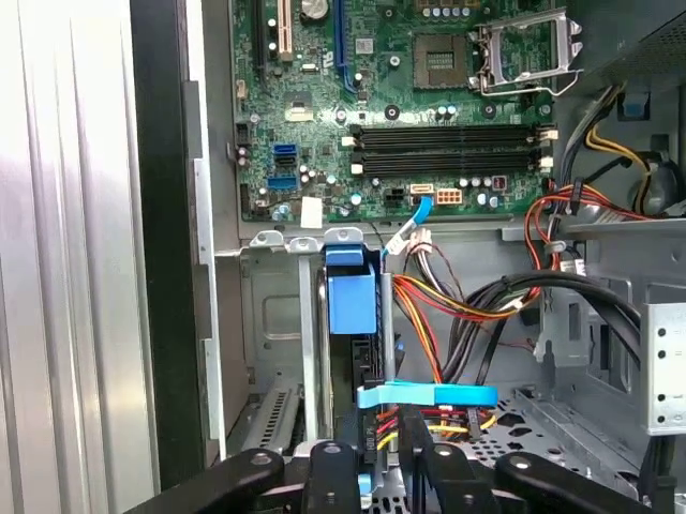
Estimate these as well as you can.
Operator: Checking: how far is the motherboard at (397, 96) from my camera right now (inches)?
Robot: 13.1 inches
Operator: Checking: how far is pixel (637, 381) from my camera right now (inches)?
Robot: 10.0 inches
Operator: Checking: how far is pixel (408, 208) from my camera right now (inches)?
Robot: 13.3 inches
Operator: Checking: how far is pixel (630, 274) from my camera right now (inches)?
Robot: 10.0 inches
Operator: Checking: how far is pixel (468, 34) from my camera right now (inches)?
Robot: 13.0 inches
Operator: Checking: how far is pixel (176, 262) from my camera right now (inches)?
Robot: 7.0 inches
